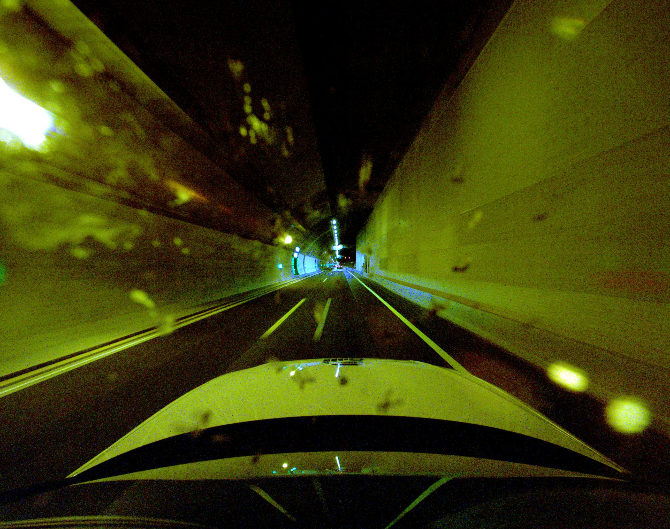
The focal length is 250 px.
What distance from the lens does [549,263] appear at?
4.45 meters

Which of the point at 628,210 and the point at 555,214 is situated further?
the point at 555,214

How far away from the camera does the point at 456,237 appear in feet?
26.6

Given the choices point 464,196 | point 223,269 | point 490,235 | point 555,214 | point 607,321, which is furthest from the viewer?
point 223,269

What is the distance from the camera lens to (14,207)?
4316 mm

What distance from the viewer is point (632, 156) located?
320 centimetres

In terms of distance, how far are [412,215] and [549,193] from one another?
342 inches

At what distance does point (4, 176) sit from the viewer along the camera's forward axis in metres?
4.11

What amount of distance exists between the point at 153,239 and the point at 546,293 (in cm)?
990

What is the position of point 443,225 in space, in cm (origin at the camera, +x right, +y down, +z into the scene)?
(380, -137, 920)

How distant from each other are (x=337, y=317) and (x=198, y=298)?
579cm

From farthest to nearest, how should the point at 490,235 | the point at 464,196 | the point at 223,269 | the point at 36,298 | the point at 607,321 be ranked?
the point at 223,269 → the point at 464,196 → the point at 490,235 → the point at 36,298 → the point at 607,321

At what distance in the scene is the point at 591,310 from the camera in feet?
12.2

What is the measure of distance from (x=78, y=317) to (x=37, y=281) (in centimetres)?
97

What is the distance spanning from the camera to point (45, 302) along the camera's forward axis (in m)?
4.75

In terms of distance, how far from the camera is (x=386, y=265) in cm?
2104

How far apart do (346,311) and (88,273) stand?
255 inches

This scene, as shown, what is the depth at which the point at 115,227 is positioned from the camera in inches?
246

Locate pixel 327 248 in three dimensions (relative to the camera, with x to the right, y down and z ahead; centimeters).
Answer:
(-348, -391, 6910)

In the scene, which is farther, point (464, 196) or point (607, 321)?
point (464, 196)

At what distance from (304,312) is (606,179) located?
717 centimetres

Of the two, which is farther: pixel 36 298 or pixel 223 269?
pixel 223 269

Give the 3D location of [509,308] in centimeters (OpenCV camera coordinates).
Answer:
(373, 99, 550)
